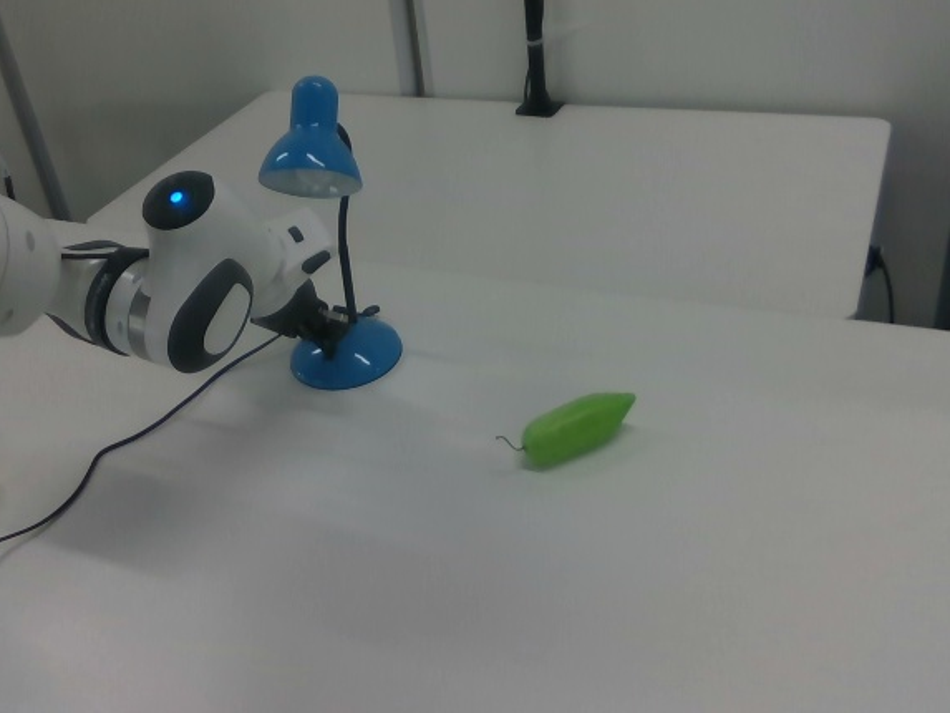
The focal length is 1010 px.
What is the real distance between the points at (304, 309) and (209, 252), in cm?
18.4
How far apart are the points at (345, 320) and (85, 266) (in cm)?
29.5
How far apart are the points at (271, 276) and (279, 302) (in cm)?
4.1
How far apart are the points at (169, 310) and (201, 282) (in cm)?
3.8
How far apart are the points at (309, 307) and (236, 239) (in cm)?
17.1
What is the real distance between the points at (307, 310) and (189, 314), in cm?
20.0
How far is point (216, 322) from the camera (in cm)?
91.5
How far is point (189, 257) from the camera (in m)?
0.898
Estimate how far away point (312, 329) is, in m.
1.129
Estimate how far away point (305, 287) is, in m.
1.070
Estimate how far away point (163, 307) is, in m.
0.897
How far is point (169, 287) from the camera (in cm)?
89.7
